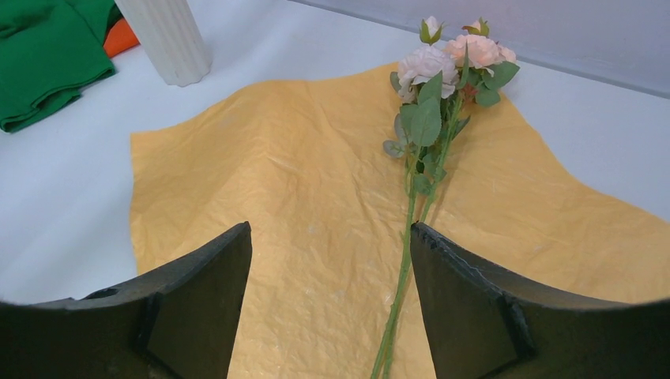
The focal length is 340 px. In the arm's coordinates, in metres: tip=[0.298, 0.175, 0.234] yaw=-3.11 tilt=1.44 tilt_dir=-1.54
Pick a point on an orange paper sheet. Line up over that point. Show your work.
Orange paper sheet: pixel (275, 162)
Going straight down, the gripper lands at: (341, 324)
Offset right in the image: about -0.077 m
Offset up in the image: about 0.187 m
Image right, in the arm's axes = (cos(yaw), sin(yaw)) = (cos(-3.11), sin(-3.11)) = (-1.000, -0.032)
Image up, in the arm's axes = (-sin(yaw), cos(yaw)) = (0.032, -1.000)
Move = offset right * image right + offset up * image up = -0.077 * (-1.000, -0.032) + 0.187 * (0.032, -1.000) = (0.083, -0.185) m
Target = tip + move = (0.298, 0.175) + (0.083, -0.185) = (0.381, -0.010) m
Distance to move = sqrt(0.083^2 + (-0.185)^2) = 0.203 m
Lined up to begin with (within 0.02 m)? 0.203 >= 0.02, so no
